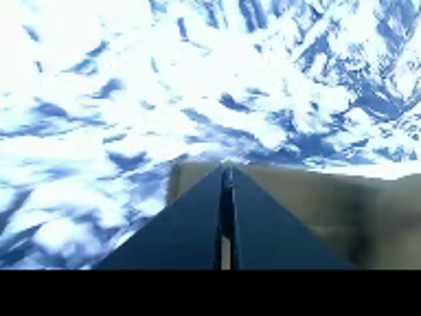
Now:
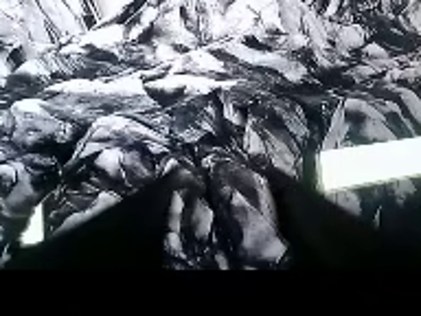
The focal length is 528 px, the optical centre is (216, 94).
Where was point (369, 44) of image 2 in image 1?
[353, 109]
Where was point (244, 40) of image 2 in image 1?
[220, 99]
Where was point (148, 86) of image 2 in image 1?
[107, 149]
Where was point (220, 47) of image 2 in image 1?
[192, 106]
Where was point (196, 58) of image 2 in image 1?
[163, 117]
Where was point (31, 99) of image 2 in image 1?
out of view
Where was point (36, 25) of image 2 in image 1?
out of view
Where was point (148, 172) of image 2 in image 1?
[95, 251]
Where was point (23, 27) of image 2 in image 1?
out of view
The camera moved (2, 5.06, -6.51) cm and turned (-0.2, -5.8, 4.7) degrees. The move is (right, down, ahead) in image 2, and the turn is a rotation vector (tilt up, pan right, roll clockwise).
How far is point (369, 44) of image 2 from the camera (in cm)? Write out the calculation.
Same point in image 1: (353, 109)
Lens distortion: small
Without the rotation = (353, 109) rotated by (0.2, 5.8, -4.7) degrees = (412, 94)
Disparity in y = 94 - 44 = 50 px
Pixels from centre = 94 - 94 = 0 px
Depth = (focal length · move down - pixels from centre · move ahead) / disparity = (528 · 5.06 - 0 · (-6.51)) / 50 = (2671.68 - 0) / 50 = 2671.68 / 50 = 53.4 cm
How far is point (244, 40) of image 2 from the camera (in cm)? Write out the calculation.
Same point in image 1: (220, 99)
Lens distortion: small
Without the rotation = (220, 99) rotated by (0.2, 5.8, -4.7) degrees = (274, 95)
Disparity in y = 95 - 40 = 55 px
Pixels from centre = 95 - 94 = 1 px
Depth = (focal length · move down - pixels from centre · move ahead) / disparity = (528 · 5.06 - 1 · (-6.51)) / 55 = (2671.68 - (-6.51)) / 55 = 2678.19 / 55 = 48.7 cm
